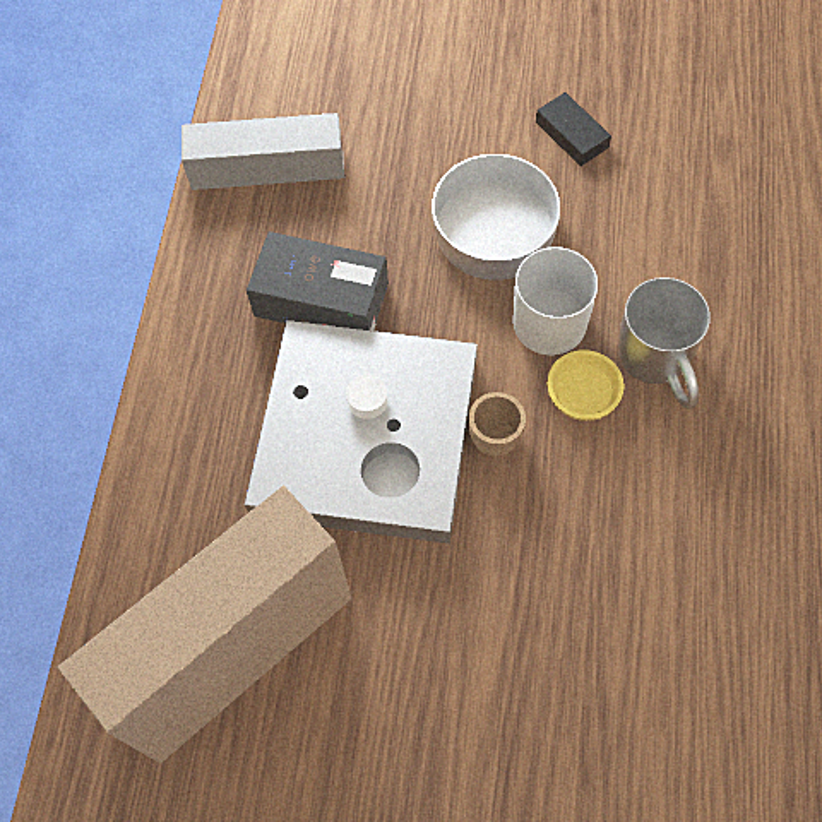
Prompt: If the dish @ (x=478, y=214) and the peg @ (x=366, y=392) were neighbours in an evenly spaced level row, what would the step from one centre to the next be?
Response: Approx. 236 millimeters.

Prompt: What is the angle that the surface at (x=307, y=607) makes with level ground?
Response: Approx. 90 deg.

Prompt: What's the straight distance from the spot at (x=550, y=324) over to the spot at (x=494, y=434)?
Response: Approx. 112 millimeters.

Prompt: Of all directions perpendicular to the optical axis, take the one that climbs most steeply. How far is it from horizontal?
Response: Approx. 25 deg.

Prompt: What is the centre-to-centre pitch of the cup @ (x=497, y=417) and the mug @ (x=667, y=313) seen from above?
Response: Approx. 176 millimeters.

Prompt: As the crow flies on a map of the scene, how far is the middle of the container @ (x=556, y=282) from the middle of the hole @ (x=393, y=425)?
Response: Approx. 191 millimeters.

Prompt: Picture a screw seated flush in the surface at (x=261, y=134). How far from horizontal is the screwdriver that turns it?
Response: Approx. 90 deg.

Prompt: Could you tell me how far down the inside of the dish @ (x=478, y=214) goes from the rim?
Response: Approx. 37 millimeters.

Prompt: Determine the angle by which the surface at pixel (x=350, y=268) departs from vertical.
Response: Approx. 90 deg.

